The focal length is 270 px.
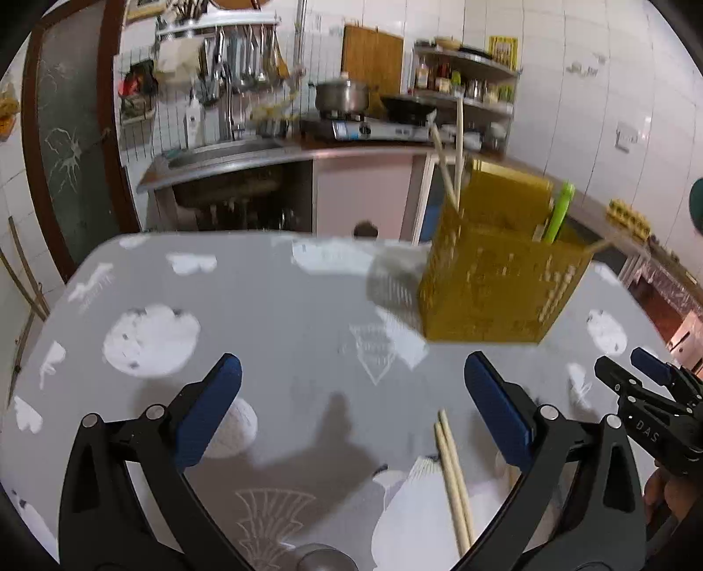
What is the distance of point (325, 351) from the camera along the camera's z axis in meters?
0.24

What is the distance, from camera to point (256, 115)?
1.09 meters

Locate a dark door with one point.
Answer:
[66, 145]

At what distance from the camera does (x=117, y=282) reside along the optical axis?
0.26m

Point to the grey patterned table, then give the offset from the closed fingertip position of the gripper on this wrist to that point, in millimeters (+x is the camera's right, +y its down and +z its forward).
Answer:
[264,308], offset (-89, -6, 138)

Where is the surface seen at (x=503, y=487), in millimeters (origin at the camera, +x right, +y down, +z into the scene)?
(117, 160, 137)

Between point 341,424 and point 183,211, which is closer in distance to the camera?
point 341,424

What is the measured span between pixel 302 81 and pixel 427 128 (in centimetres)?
70.0

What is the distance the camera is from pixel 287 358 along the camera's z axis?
0.740 feet

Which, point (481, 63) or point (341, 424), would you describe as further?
point (481, 63)

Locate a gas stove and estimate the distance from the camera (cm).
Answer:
(374, 128), 100.3 cm

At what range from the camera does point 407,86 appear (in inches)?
57.11

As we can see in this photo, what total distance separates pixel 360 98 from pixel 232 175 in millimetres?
644

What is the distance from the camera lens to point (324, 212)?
1.09 m

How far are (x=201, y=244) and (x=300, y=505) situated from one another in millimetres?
345

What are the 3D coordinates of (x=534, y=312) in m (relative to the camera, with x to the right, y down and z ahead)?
(0.185, 0.034, 0.229)

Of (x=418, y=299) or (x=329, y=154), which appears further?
(x=329, y=154)

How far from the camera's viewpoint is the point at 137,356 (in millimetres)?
194

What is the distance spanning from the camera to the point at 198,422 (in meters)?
0.07

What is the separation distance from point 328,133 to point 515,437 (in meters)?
1.10

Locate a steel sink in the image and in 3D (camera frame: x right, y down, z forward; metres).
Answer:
(220, 152), at (-0.500, -0.486, 0.868)
